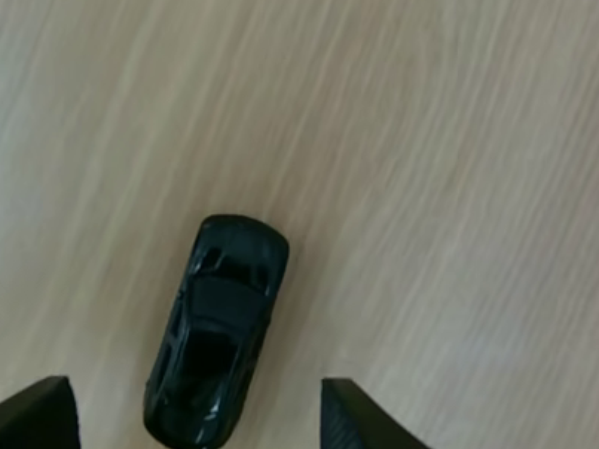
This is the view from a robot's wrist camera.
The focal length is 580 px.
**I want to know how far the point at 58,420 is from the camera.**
11 cm

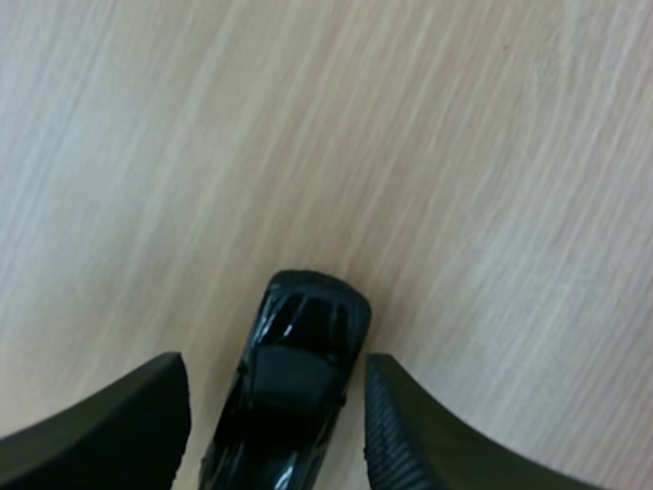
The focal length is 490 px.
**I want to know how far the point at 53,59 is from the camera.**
13 cm

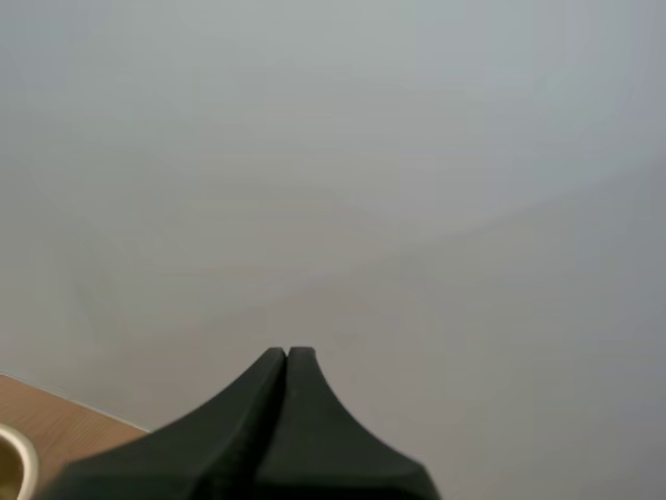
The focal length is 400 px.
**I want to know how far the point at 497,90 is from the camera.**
30 cm

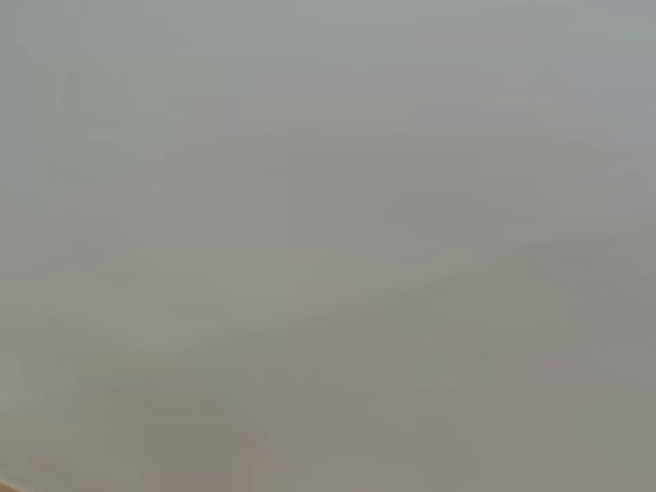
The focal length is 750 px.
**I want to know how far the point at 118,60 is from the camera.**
39 cm

